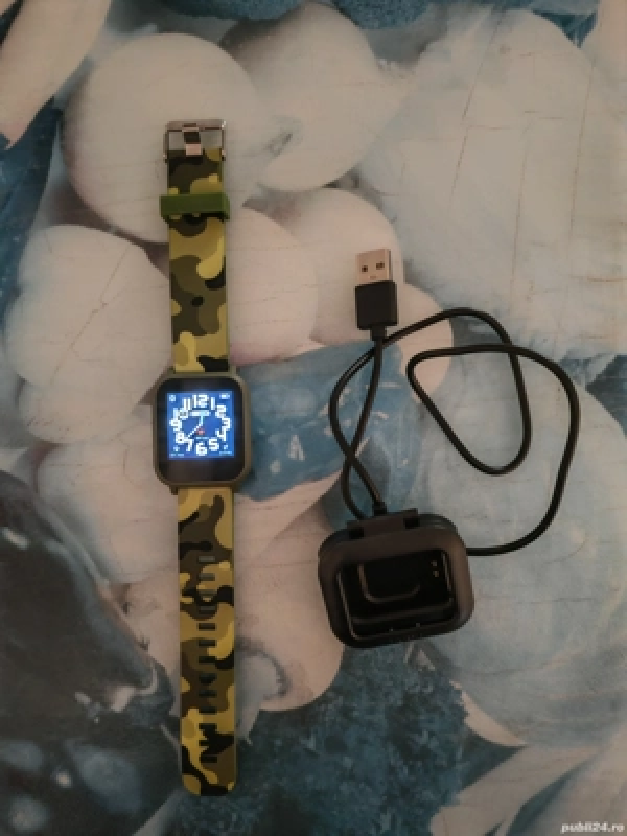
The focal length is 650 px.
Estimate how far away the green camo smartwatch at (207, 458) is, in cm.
23.3
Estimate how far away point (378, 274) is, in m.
0.230
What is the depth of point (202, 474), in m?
0.230
